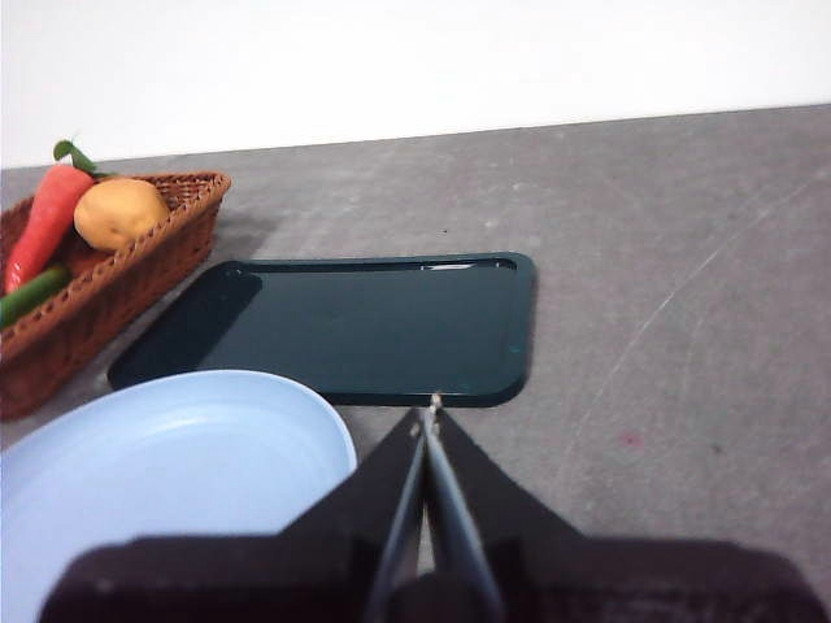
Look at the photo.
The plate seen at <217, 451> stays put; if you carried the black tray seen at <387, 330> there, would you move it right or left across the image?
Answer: left
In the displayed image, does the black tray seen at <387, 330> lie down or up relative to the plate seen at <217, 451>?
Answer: up
